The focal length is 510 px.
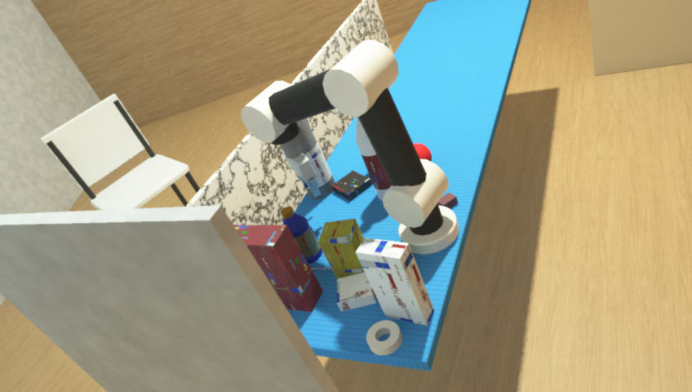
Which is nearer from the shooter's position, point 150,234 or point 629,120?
point 150,234

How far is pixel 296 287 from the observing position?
1084mm

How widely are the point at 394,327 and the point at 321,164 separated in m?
0.584

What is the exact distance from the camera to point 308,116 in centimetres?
111.7

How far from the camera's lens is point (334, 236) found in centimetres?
110.2

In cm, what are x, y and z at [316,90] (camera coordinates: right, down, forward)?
(-6.1, -21.5, 103.4)

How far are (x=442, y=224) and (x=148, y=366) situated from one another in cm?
67.4

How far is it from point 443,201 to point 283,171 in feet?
2.594

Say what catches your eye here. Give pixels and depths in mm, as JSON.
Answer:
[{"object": "bottle", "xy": [302, 234], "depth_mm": 1216}, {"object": "block", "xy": [448, 201], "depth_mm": 1231}, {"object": "box", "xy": [396, 280], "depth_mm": 937}]

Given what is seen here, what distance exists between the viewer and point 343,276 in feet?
3.809

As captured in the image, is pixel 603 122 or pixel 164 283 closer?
pixel 164 283

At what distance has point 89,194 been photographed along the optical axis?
8.699 feet

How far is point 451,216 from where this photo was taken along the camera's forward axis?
1164 millimetres

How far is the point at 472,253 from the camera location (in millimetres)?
2052

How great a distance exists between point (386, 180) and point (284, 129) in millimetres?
297

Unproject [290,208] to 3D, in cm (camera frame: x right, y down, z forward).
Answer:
(-13.1, 3.0, 120.8)

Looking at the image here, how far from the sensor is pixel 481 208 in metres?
2.243

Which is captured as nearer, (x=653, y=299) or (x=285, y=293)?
(x=285, y=293)
